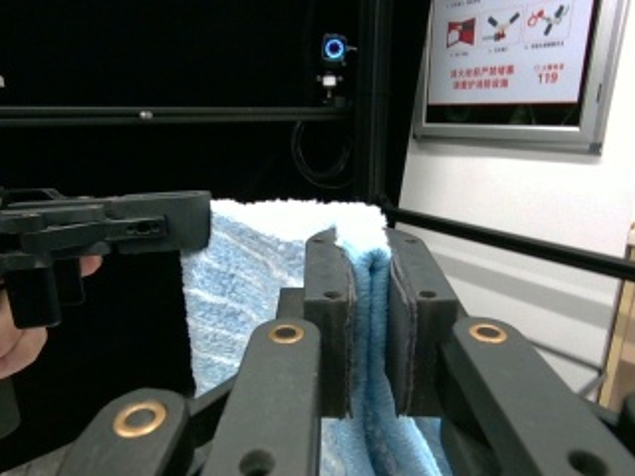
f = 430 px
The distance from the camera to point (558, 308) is 132.2 cm.
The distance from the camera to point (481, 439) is 6.4 cm.
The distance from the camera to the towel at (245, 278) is 17.8 cm.
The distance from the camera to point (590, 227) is 120.3 cm.
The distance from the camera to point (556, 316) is 133.0 cm.
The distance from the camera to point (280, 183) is 142.4 cm.
